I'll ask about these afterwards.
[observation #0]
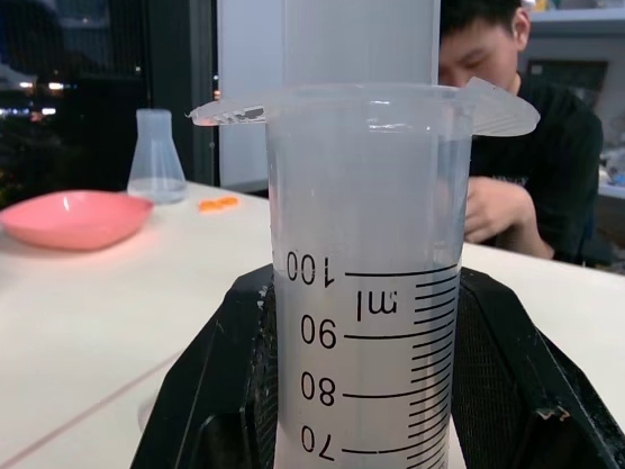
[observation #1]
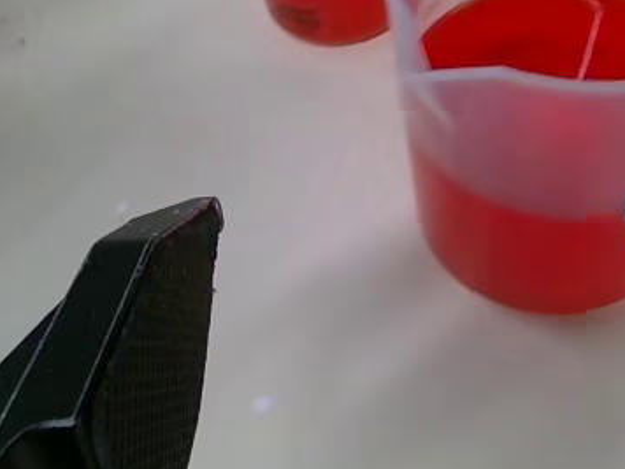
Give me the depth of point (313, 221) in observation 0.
approx. 7.3 cm
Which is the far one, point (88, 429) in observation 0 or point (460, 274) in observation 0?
point (88, 429) in observation 0
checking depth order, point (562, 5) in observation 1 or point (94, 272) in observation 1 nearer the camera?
point (94, 272) in observation 1
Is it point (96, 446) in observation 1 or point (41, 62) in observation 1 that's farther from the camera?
point (41, 62) in observation 1
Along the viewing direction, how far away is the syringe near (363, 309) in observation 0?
approx. 7.2 cm
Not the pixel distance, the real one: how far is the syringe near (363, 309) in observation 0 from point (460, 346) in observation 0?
approx. 2.2 cm
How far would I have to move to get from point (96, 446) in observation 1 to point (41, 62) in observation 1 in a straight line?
approx. 28.3 cm
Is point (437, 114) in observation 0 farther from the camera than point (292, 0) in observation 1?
no
